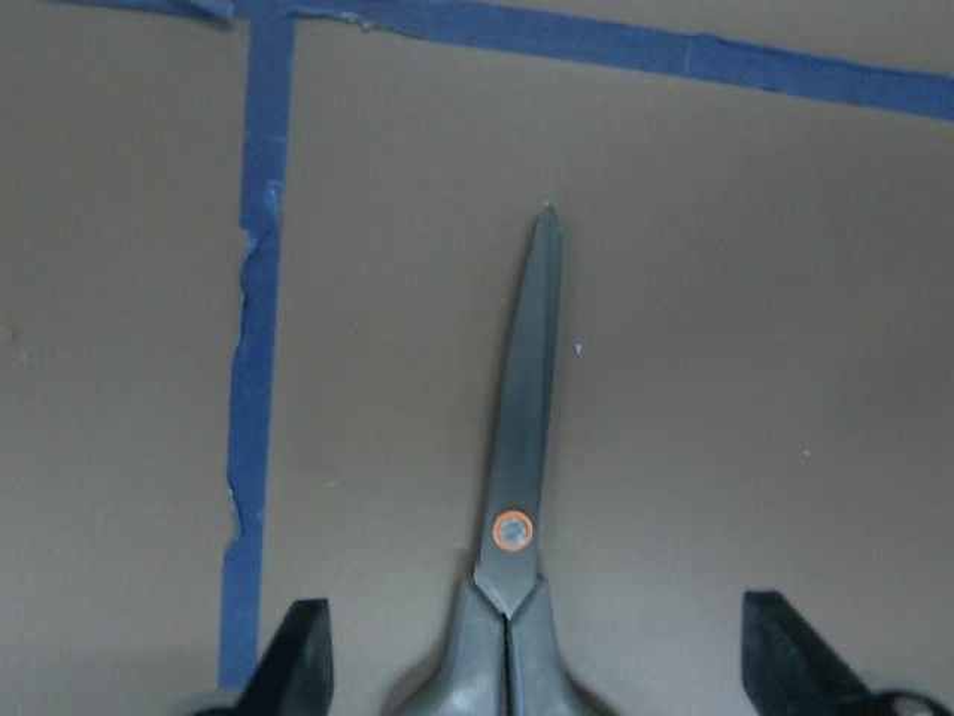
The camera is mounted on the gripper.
- For alignment with the silver blade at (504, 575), what lateral step should the arm take? Measure in cm. Count right as positive.
= -0.6
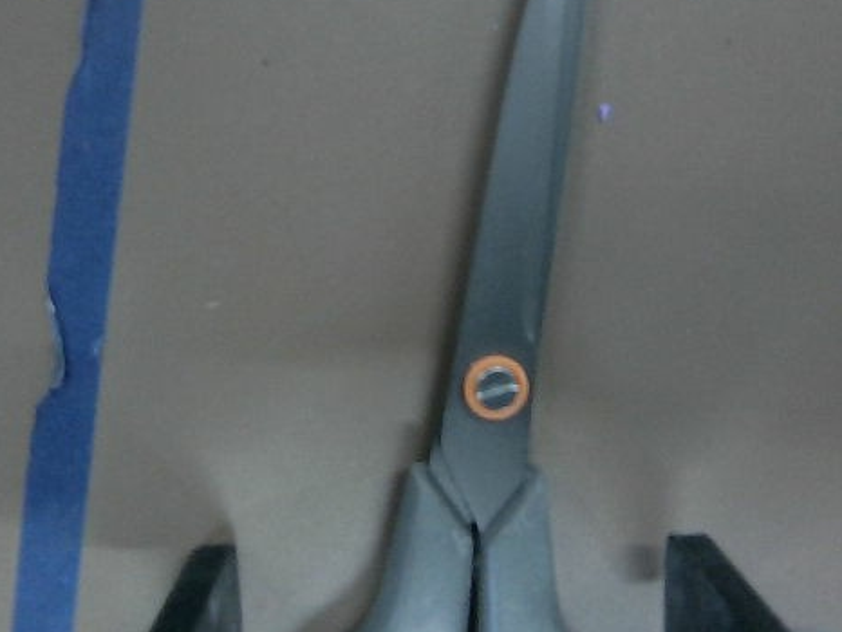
- For alignment with the silver blade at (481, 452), what lateral step should the arm take? Measure in cm. Positive means right.
= 0.4
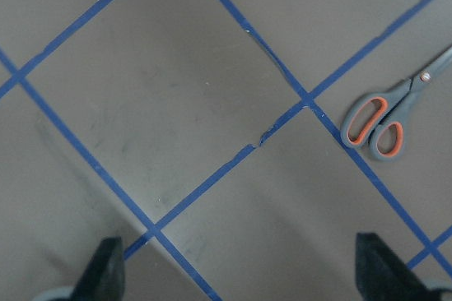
- For alignment with the silver blade, what lateral step should the arm take? Measure in cm. Positive means right.
= 25.2
